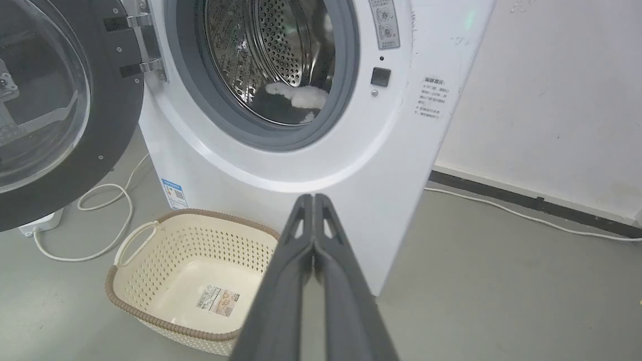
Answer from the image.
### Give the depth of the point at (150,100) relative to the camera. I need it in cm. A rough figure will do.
54 cm

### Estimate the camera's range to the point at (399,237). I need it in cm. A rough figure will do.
47 cm

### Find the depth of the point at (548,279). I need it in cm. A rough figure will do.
70 cm

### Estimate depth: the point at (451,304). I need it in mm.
631 mm

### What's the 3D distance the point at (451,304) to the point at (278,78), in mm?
692 mm

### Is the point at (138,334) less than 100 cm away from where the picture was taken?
yes

